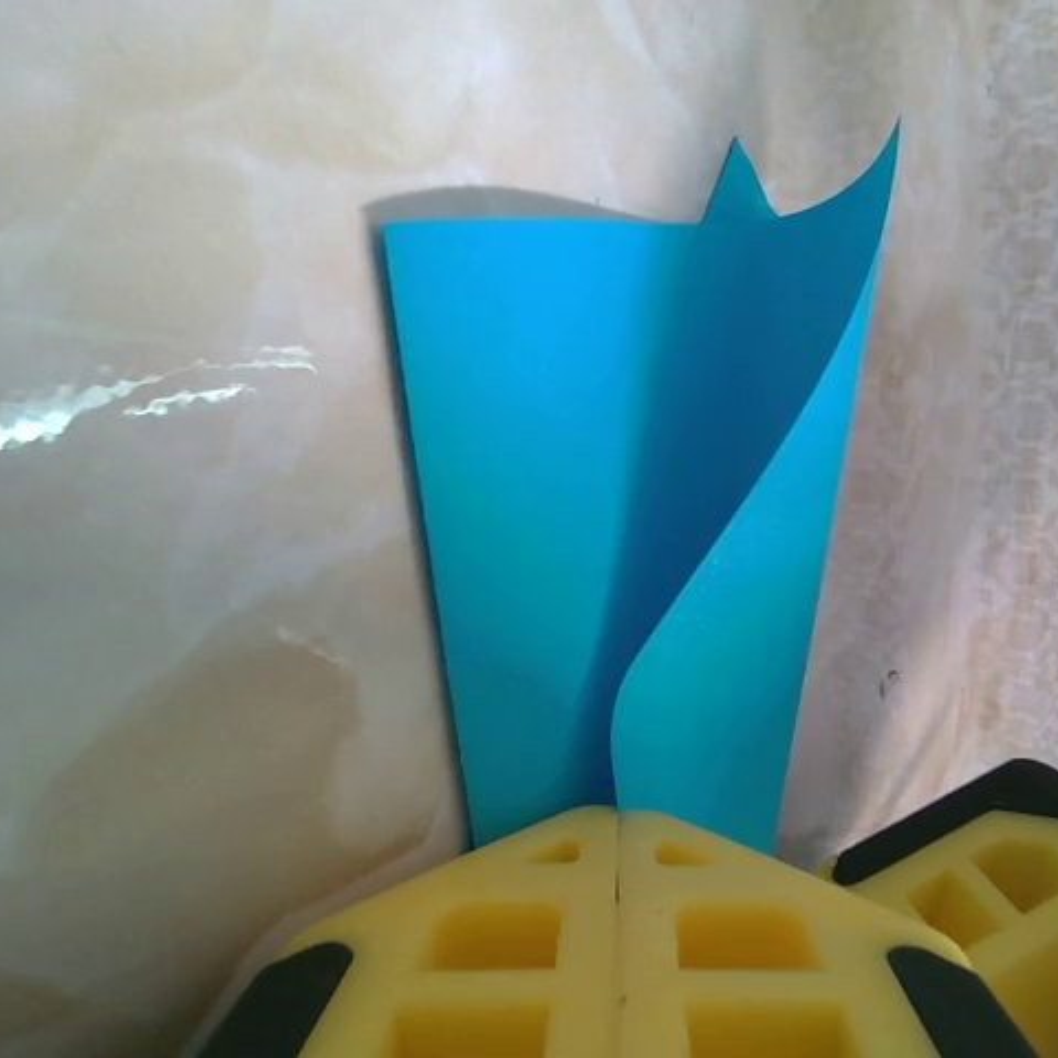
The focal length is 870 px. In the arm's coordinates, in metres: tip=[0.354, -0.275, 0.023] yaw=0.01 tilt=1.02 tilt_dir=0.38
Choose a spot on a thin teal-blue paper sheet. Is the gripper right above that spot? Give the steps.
Thin teal-blue paper sheet: at (633, 386)
Spot straight below the gripper: (554, 831)
Gap right in the image ≈ 0.004 m
Gap up in the image ≈ 0.050 m
Image right, in the arm's axes = (cos(yaw), sin(yaw)) = (cos(0.01), sin(0.01)) = (1.000, 0.010)
Image up, in the arm's axes = (-sin(yaw), cos(yaw)) = (-0.010, 1.000)
Move = gap right * image right + gap up * image up = 0.004 * (1.000, 0.010) + 0.050 * (-0.010, 1.000) = (0.004, 0.050) m
New position = tip + move = (0.354, -0.275) + (0.004, 0.050) = (0.358, -0.225) m
Distance to move = sqrt(0.004^2 + 0.050^2) = 0.050 m
Lined up (within 0.02 m)? 0.050 >= 0.02, so no
